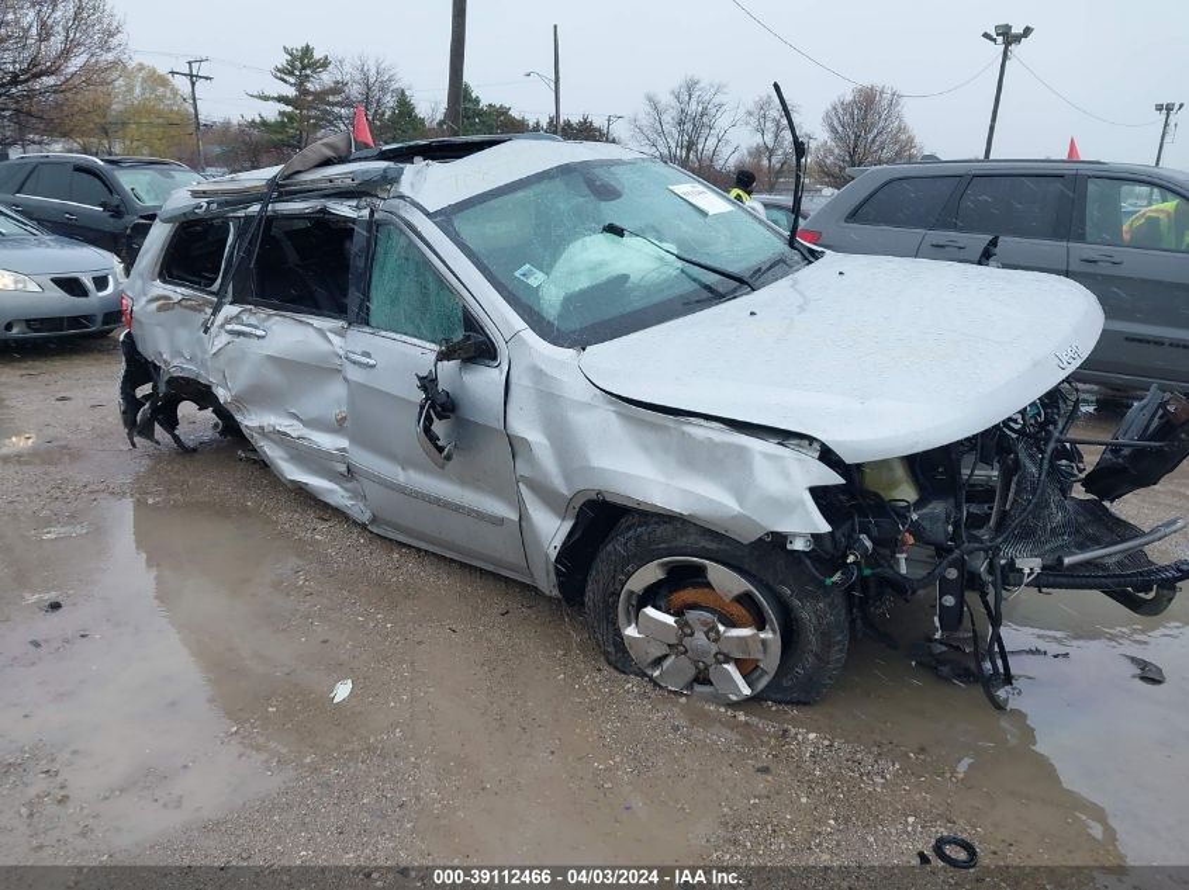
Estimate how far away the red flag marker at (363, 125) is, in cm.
568.8
